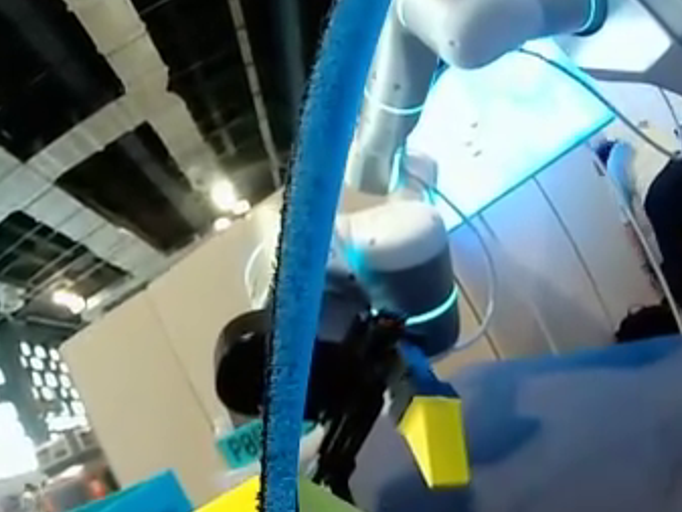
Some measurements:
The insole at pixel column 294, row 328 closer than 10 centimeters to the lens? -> yes
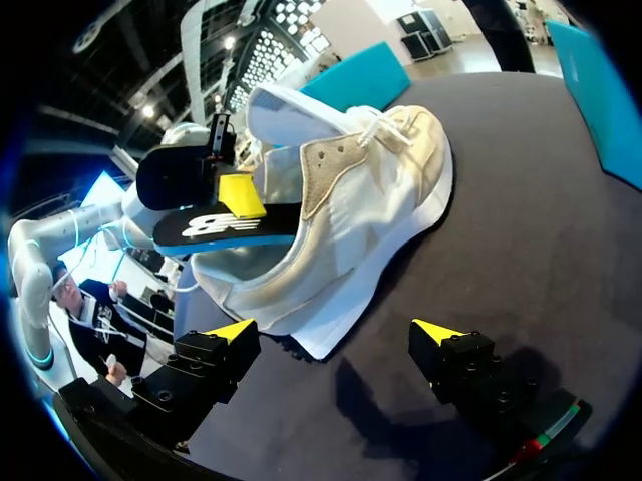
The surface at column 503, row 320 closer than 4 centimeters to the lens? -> no
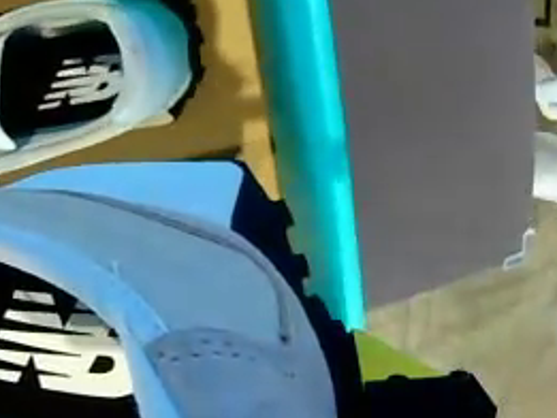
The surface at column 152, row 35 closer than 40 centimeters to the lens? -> yes
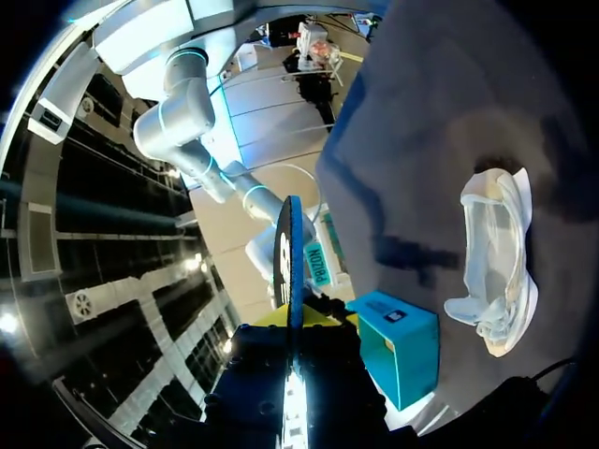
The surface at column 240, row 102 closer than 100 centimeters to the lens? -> no
